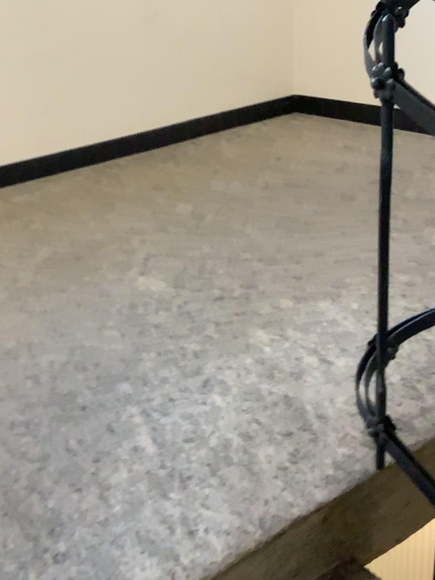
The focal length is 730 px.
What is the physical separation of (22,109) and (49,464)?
201 centimetres

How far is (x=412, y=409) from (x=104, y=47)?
7.38 feet

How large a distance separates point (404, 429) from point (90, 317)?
0.84 meters

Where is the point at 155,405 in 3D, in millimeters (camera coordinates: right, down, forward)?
(-128, 240, 1519)

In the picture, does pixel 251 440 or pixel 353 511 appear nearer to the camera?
pixel 353 511

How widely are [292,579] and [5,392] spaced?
742 millimetres

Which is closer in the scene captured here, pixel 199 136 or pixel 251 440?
pixel 251 440

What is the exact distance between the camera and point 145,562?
114cm

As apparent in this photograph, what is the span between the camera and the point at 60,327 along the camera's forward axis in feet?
6.12

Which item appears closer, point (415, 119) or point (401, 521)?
point (415, 119)

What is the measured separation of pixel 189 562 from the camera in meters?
1.13

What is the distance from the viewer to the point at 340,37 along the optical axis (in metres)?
3.48

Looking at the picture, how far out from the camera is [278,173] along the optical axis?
2.92 m

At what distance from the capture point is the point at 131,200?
2752 millimetres

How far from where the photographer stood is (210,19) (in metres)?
3.42

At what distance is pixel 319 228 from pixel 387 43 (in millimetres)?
1296

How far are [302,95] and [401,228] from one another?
1.76 metres

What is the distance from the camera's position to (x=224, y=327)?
1807 mm

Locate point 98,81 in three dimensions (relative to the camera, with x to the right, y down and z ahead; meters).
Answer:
(-0.52, -0.91, 3.17)

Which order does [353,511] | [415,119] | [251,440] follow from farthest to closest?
[251,440], [353,511], [415,119]

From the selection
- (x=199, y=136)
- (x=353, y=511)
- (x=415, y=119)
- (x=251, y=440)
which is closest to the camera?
(x=415, y=119)

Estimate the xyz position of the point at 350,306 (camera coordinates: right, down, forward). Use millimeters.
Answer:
(333, 42, 1856)

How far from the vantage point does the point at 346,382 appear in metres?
1.57
